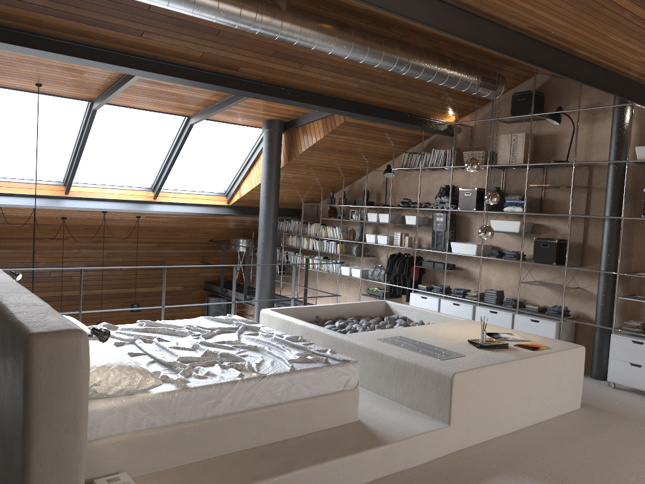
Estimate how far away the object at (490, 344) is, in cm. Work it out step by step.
Opposite edges: (469, 343), (509, 345)
True size ≈ 34.5 cm
Apparent size = √((509 - 469)² + (345 - 343)²) = 40 px
Focal length ≈ 560 px
Distance = focal length × true size / apparent size = 560 × 34.5 / 40 = 483.0 cm
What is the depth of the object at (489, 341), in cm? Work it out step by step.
Opposite edges: (479, 342), (503, 341)
True size ≈ 20.8 cm
Apparent size = √((503 - 479)² + (342 - 341)²) = 24 px
Distance = focal length × true size / apparent size = 560 × 20.8 / 24 = 485.3 cm
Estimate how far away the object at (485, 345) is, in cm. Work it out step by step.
Opposite edges: (469, 343), (509, 346)
True size ≈ 34.5 cm
Apparent size = √((509 - 469)² + (346 - 343)²) = 40 px
Distance = focal length × true size / apparent size = 560 × 34.5 / 40 = 483.0 cm
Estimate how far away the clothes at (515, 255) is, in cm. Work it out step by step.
Opposite edges: (504, 254), (526, 256)
True size ≈ 27.1 cm
Apparent size = √((526 - 504)² + (256 - 254)²) = 22 px
Distance = focal length × true size / apparent size = 560 × 27.1 / 22 = 689.8 cm
